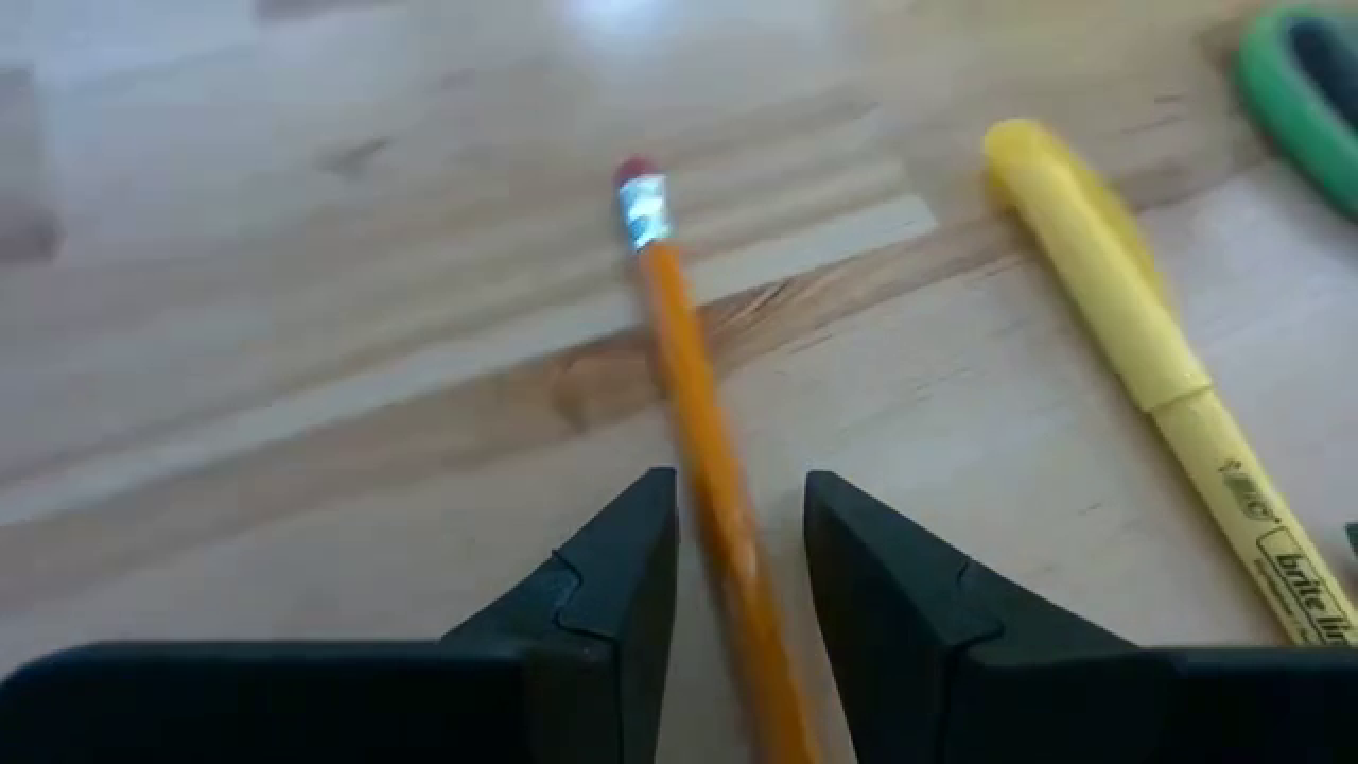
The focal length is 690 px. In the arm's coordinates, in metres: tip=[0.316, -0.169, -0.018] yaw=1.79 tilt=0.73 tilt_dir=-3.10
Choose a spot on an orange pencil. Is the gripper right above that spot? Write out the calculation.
Orange pencil: at (675, 319)
Spot straight below the gripper: (747, 508)
Offset right in the picture: about -0.014 m
Offset up in the picture: about 0.024 m
Picture right, in the arm's axes = (cos(yaw), sin(yaw)) = (cos(1.79), sin(1.79)) = (-0.217, 0.976)
Picture up, in the arm's axes = (-sin(yaw), cos(yaw)) = (-0.976, -0.217)
Move = offset right * picture right + offset up * picture up = -0.014 * (-0.217, 0.976) + 0.024 * (-0.976, -0.217) = (-0.020, -0.019) m
Goal = tip + move = (0.316, -0.169) + (-0.020, -0.019) = (0.296, -0.188) m
Length of the move = sqrt((-0.020)^2 + (-0.019)^2) = 0.028 m
Lined up (within 0.02 m)? 0.028 >= 0.02, so no
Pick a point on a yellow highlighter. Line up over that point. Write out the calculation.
Yellow highlighter: at (1125, 319)
Spot straight below the gripper: (747, 508)
Offset right in the picture: about 0.056 m
Offset up in the picture: about 0.025 m
Picture right, in the arm's axes = (cos(yaw), sin(yaw)) = (cos(1.79), sin(1.79)) = (-0.217, 0.976)
Picture up, in the arm's axes = (-sin(yaw), cos(yaw)) = (-0.976, -0.217)
Move = offset right * picture right + offset up * picture up = 0.056 * (-0.217, 0.976) + 0.025 * (-0.976, -0.217) = (-0.037, 0.049) m
Goal = tip + move = (0.316, -0.169) + (-0.037, 0.049) = (0.279, -0.120) m
Length of the move = sqrt((-0.037)^2 + 0.049^2) = 0.061 m
Lined up before the move (within 0.02 m)? 0.061 >= 0.02, so no
